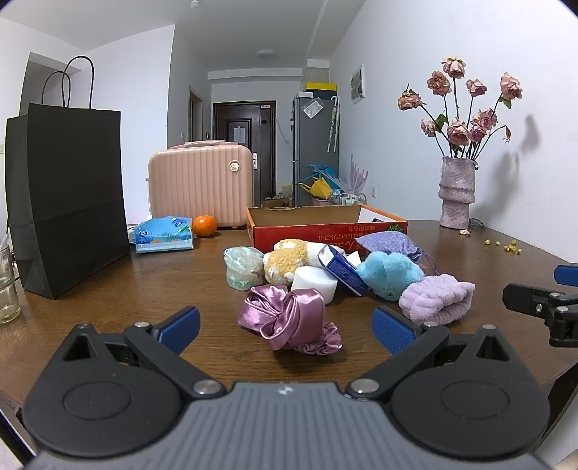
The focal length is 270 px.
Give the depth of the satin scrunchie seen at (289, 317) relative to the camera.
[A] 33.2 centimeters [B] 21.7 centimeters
B
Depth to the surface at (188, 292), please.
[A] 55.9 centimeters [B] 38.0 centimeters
B
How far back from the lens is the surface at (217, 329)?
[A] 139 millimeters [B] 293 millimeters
B
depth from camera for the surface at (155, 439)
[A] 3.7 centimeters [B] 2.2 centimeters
A
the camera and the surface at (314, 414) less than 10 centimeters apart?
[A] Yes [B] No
A
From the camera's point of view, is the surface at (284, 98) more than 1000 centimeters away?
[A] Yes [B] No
B
